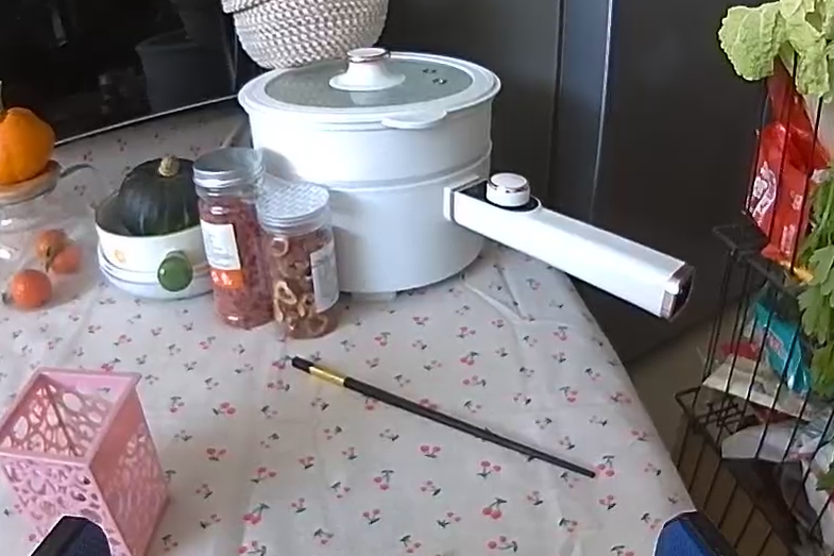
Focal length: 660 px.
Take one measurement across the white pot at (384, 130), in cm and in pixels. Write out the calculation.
Real size ≈ 21.9 cm
Opposite edges: (359, 50), (417, 286)
Size in the image = √((417 - 359)² + (286 - 50)²) = 243 px
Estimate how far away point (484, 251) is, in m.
0.657
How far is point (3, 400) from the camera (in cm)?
48.8
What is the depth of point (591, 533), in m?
0.375
